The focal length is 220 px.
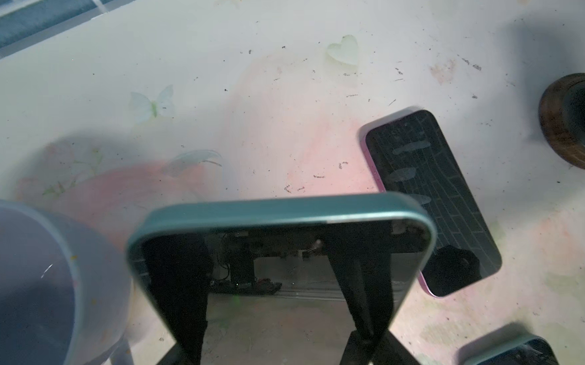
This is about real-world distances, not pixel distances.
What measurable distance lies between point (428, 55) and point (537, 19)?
0.416 ft

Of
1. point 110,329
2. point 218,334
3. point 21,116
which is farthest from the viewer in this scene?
point 21,116

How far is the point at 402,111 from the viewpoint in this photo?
23.0 centimetres

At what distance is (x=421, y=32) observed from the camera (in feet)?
0.836

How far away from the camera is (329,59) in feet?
0.790

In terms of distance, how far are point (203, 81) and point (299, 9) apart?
12.5 centimetres

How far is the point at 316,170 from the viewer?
21.0 cm

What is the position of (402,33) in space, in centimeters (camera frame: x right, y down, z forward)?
(11.3, -14.3, 25.3)

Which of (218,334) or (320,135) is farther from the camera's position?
(320,135)

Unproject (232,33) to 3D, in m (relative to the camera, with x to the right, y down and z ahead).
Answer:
(-0.063, -0.141, 0.243)

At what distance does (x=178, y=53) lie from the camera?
234 millimetres

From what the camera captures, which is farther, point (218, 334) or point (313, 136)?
point (313, 136)

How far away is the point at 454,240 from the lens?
0.192 meters

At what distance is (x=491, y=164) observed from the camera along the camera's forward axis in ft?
0.726

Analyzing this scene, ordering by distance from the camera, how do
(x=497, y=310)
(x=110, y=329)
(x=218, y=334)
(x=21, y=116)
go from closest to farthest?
(x=218, y=334), (x=110, y=329), (x=497, y=310), (x=21, y=116)

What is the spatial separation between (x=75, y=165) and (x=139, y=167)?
0.189 feet

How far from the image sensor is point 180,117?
216 millimetres

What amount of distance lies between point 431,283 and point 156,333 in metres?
0.229

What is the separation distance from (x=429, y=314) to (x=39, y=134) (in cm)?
38.1

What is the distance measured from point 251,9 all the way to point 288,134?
0.138 metres

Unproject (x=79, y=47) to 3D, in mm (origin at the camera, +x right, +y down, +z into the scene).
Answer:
(-213, -126, 231)

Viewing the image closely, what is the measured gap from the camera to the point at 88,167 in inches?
7.84
